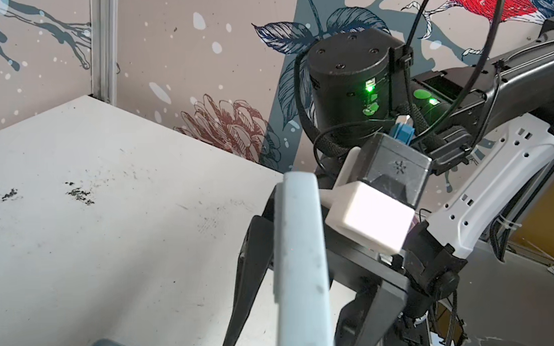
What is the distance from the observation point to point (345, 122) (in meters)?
0.243

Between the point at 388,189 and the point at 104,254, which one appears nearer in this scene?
the point at 388,189

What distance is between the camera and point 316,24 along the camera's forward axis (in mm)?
675

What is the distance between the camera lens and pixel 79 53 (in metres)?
0.790

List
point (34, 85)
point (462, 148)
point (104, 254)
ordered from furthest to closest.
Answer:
point (34, 85) > point (104, 254) > point (462, 148)

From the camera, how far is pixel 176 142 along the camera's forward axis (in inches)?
30.63

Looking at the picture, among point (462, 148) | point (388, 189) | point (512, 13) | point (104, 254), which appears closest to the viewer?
point (388, 189)

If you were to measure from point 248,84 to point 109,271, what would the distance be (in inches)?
18.31

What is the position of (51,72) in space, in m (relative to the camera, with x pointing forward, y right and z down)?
(0.738, -0.472, -0.198)

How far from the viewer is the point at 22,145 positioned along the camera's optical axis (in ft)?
2.083

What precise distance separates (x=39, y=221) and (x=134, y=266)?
6.04 inches

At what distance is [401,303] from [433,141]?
0.135 meters

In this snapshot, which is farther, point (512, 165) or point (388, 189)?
point (512, 165)

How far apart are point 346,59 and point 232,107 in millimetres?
609

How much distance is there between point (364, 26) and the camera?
652mm

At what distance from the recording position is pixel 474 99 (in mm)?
295

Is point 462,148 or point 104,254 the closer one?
point 462,148

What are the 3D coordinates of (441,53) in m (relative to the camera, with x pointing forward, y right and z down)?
(0.641, 0.322, -0.218)

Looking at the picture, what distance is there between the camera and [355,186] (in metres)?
0.149

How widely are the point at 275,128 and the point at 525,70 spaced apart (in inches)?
21.85

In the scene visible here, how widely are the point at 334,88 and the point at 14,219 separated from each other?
1.679 feet

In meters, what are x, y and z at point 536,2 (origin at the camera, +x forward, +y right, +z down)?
(0.567, 0.458, -0.281)

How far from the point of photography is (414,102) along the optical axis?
0.305 m
